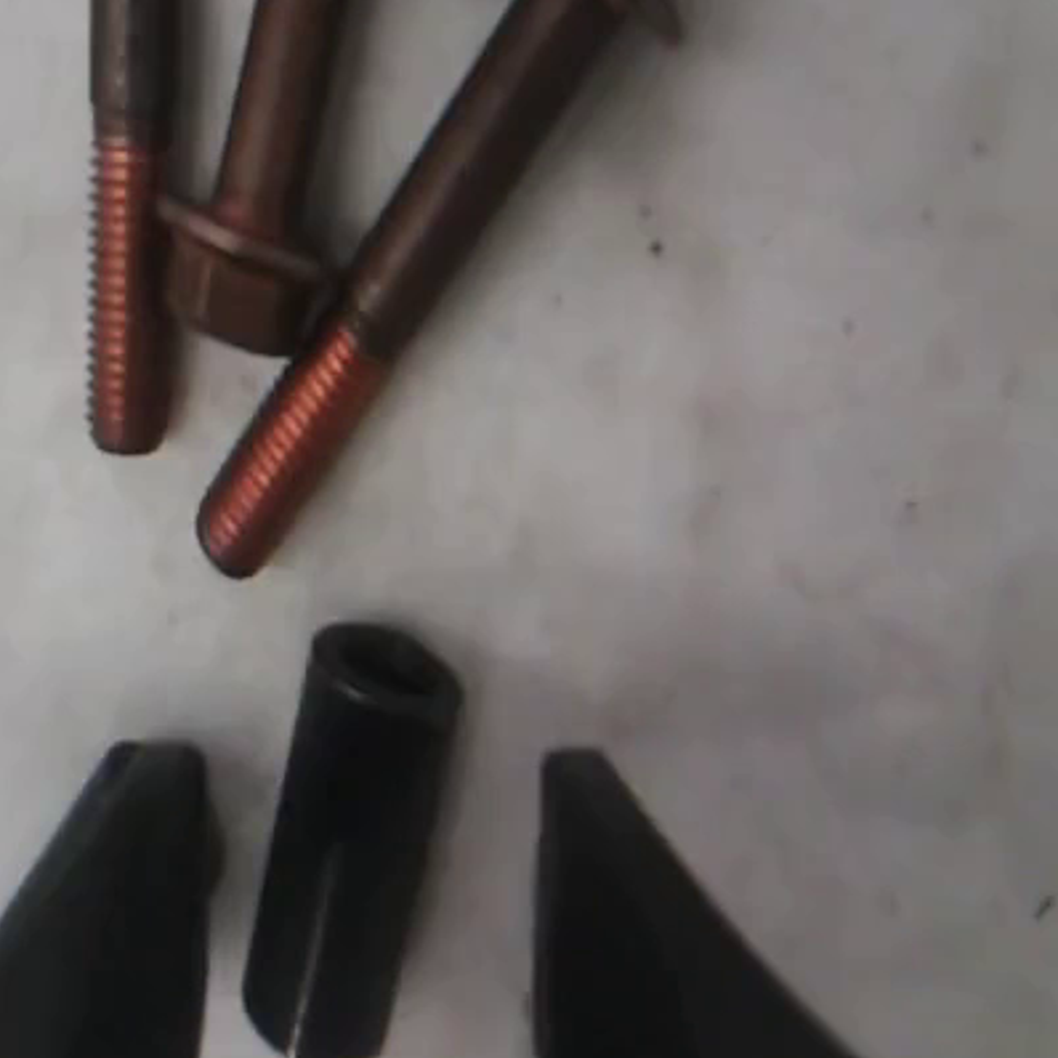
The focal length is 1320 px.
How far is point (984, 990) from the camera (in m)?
0.146
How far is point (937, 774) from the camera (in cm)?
14.0
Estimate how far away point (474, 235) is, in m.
0.125
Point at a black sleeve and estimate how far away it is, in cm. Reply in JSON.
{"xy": [357, 849], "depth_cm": 13.3}
